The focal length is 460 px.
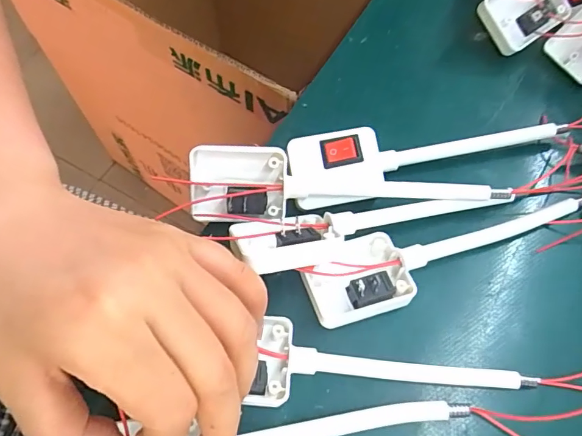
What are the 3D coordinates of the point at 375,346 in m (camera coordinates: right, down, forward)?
(0.038, 0.058, 0.207)

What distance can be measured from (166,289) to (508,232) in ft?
0.572

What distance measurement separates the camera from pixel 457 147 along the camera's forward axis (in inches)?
10.01

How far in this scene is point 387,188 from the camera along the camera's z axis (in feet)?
0.766

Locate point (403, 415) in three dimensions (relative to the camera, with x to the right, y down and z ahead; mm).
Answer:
(49, 87, 201)

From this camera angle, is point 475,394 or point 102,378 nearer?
point 102,378

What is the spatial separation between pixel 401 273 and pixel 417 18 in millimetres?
184

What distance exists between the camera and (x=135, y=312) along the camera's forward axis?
0.452 feet

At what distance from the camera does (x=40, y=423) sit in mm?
149

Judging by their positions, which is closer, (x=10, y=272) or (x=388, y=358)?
(x=10, y=272)

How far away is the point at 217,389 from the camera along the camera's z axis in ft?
0.500

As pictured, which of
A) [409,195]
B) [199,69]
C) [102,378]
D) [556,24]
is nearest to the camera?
[102,378]

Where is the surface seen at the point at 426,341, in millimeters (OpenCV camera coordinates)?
(62, 57, 211)

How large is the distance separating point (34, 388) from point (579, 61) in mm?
330

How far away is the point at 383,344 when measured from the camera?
0.683 feet

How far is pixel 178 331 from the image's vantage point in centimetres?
14.8

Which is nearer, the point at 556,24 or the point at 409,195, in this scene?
the point at 409,195

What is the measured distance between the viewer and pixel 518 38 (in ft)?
0.941

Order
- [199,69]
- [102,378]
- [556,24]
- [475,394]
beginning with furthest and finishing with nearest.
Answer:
1. [199,69]
2. [556,24]
3. [475,394]
4. [102,378]

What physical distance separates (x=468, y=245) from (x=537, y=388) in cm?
7.1

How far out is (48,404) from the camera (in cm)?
15.0

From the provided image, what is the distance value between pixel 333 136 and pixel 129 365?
15.3cm

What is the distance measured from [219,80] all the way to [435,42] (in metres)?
0.259
